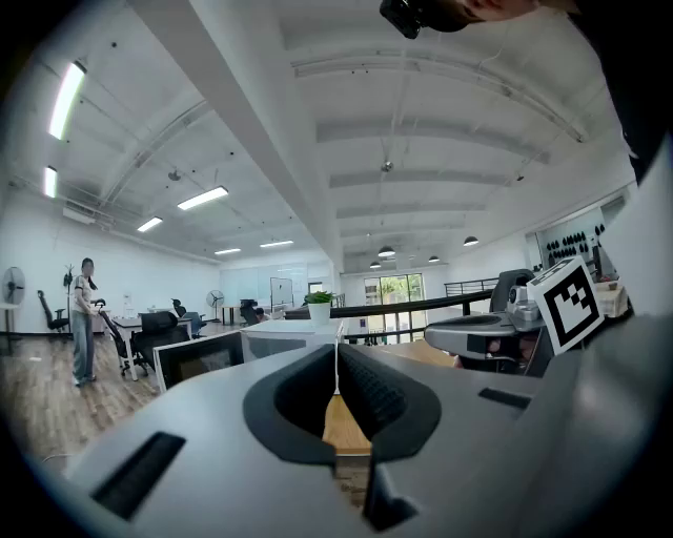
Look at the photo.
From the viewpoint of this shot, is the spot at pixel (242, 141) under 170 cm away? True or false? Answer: True.
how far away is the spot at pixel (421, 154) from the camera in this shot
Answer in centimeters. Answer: 290.2 cm.
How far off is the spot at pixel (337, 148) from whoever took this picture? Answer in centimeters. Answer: 276.4 cm.
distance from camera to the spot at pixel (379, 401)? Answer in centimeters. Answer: 6.4 cm.
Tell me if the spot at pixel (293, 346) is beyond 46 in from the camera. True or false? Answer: False.
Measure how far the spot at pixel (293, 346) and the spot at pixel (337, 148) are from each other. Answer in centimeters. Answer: 349.8 cm.
